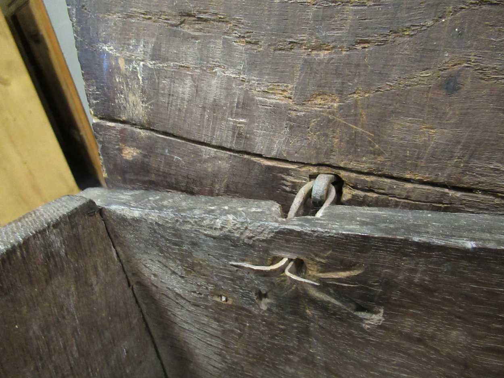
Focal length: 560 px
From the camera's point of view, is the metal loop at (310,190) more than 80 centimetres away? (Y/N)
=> N
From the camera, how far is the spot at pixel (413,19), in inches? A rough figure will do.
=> Looks like 12 inches.
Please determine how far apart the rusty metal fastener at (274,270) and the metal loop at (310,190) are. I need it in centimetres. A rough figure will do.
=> That's roughly 6 centimetres.
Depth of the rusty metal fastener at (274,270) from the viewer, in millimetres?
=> I'd say 332 millimetres.
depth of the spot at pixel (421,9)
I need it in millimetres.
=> Somewhere near 309 millimetres.
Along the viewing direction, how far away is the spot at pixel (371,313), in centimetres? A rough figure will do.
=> I'd say 32 centimetres.
